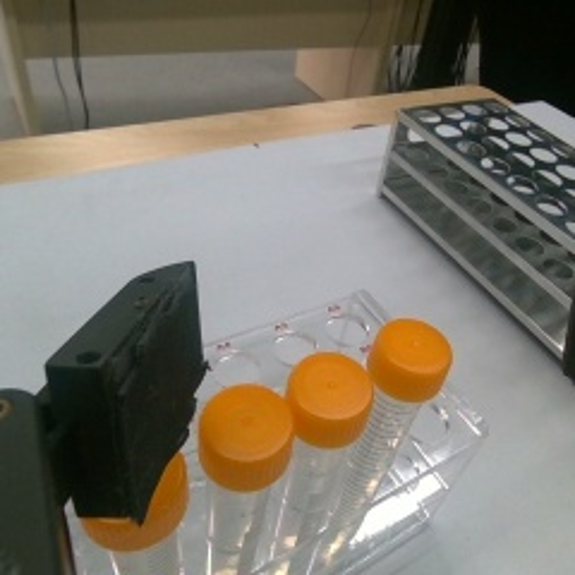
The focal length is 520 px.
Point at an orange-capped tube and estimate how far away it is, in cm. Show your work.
Position in the image: (329, 398)
Edges: (329, 353), (329, 449)
Span in the image = 449 - 353 = 96 px
Actual span ≈ 2.2 cm
Distance from the camera = focal length × actual span / span in the image = 520 × 2.2 / 96 = 11.9 cm
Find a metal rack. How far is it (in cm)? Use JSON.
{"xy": [564, 180], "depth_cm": 32.3}
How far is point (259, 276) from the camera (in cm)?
32.8
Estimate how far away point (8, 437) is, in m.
0.057
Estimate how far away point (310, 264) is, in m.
0.343
